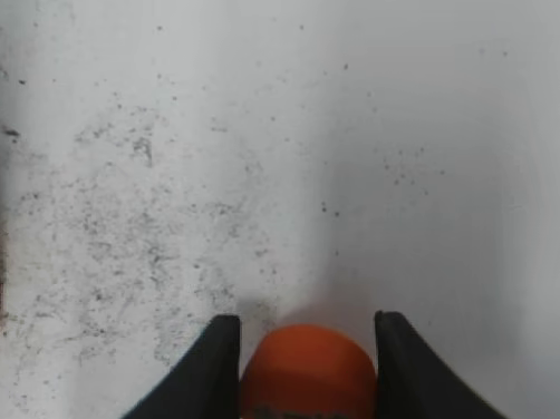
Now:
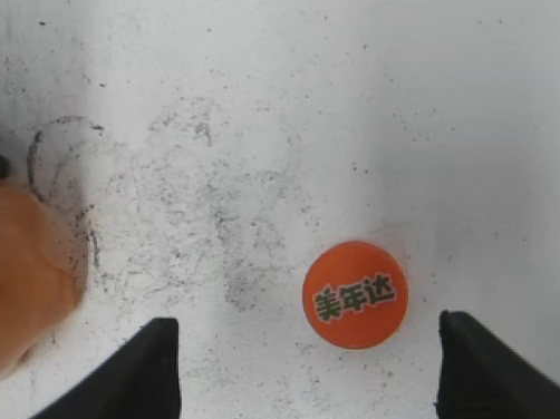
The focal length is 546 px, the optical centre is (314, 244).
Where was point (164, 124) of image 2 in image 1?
[95, 135]
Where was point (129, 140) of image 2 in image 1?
[50, 152]
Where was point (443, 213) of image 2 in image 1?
[424, 271]
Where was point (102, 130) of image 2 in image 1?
[16, 137]
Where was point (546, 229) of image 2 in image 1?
[542, 299]
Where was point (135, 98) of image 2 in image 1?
[61, 101]
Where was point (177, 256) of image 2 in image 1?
[98, 299]
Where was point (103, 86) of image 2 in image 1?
[22, 83]
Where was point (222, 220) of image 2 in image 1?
[158, 258]
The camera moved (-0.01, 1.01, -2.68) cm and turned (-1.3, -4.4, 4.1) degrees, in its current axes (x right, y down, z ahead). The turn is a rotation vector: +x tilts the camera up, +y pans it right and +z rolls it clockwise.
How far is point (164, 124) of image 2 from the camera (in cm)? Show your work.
In image 1: (95, 135)
Lens distortion: small
Without the rotation = (95, 135) rotated by (1.3, 4.4, -4.1) degrees = (134, 139)
Shift in x = 134 - 164 = -30 px
Pixels from centre = 134 - 314 = -180 px
Depth = (focal length * move right - pixels from centre * move ahead) / shift = (546 * (-0.01) - (-180) * (-2.68)) / (-30) = (-5.46 - 482.4) / (-30) = -487.86 / (-30) = 16.3 cm
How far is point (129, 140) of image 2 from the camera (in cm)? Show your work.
In image 1: (50, 152)
Lens distortion: small
Without the rotation = (50, 152) rotated by (1.3, 4.4, -4.1) degrees = (93, 160)
Shift in x = 93 - 129 = -36 px
Pixels from centre = 93 - 314 = -221 px
Depth = (focal length * move right - pixels from centre * move ahead) / shift = (546 * (-0.01) - (-221) * (-2.68)) / (-36) = (-5.46 - 592.28) / (-36) = -597.74 / (-36) = 16.6 cm
